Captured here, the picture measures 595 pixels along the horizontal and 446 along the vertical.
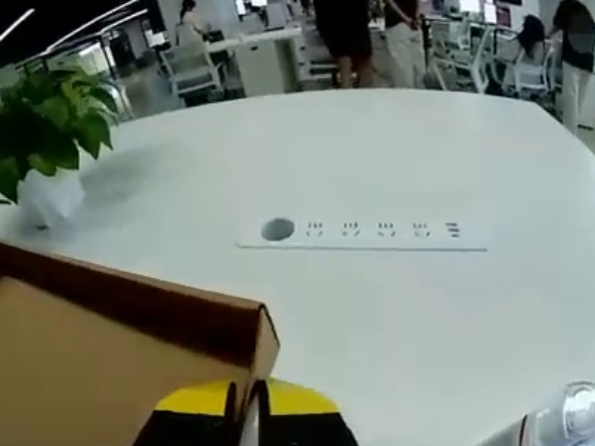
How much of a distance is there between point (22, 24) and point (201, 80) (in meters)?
3.889

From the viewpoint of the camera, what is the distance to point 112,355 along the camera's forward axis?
14.3 centimetres

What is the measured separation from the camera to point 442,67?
2.270 m

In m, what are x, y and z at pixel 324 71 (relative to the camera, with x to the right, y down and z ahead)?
(0.291, -1.413, 2.688)

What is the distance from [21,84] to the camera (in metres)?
0.328

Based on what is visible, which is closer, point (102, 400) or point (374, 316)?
point (102, 400)

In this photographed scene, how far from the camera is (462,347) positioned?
22.9cm

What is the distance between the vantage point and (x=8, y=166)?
0.308 metres

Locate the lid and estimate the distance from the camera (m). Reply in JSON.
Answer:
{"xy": [99, 358], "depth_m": 0.142}

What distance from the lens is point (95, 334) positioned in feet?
0.504

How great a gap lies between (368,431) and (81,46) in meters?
6.176

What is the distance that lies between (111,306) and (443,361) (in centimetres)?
25.6

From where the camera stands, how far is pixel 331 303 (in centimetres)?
28.7

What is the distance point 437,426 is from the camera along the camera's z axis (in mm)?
182

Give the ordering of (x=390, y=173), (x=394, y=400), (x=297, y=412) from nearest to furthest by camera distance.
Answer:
1. (x=297, y=412)
2. (x=394, y=400)
3. (x=390, y=173)

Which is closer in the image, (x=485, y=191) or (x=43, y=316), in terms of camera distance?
(x=43, y=316)

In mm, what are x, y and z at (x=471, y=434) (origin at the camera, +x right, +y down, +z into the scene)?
(141, 154, 169)

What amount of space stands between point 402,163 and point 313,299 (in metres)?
0.286
